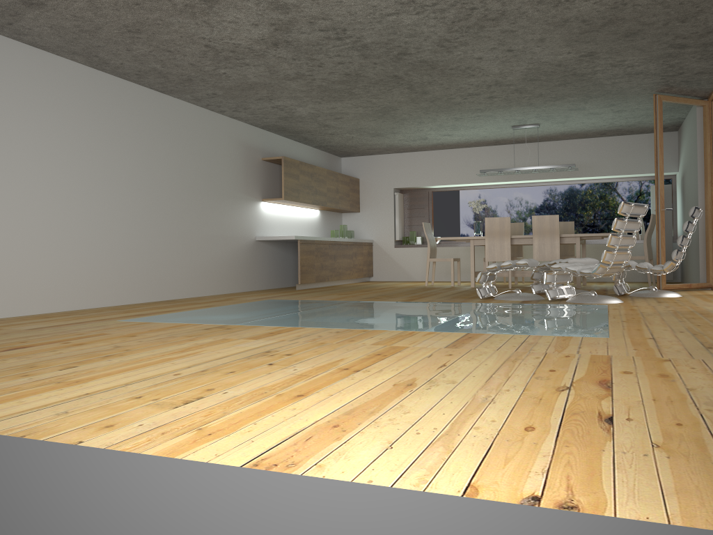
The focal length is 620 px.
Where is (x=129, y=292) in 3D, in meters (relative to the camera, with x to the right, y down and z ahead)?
(-2.48, 0.47, 6.74)

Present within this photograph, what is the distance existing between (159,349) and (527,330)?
7.38 feet

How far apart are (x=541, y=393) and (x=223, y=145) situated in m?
7.01

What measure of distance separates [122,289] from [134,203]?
96cm

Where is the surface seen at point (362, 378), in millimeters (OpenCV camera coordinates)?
(24, 522, 2485)

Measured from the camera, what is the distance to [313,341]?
3582 mm

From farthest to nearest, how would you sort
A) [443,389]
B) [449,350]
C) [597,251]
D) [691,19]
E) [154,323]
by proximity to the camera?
1. [597,251]
2. [691,19]
3. [154,323]
4. [449,350]
5. [443,389]

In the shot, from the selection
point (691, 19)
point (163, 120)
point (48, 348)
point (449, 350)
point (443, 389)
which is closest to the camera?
point (443, 389)

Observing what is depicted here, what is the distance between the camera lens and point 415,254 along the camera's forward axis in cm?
1168

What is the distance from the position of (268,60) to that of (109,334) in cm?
329

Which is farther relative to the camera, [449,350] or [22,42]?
[22,42]

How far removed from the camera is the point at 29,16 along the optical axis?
4.95m

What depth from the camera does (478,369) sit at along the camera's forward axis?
2.65m

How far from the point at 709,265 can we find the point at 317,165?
6.44 metres

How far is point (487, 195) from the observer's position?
11604mm

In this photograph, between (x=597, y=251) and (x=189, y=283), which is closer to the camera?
(x=189, y=283)

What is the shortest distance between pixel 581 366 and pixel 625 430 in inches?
39.6

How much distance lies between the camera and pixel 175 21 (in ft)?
16.7

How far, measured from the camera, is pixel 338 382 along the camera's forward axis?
2410 mm

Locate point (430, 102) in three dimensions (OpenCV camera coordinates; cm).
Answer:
(95, -188, 790)

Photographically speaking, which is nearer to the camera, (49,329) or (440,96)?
(49,329)

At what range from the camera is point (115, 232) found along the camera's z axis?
6.56 metres

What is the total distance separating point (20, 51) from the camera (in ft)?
18.1
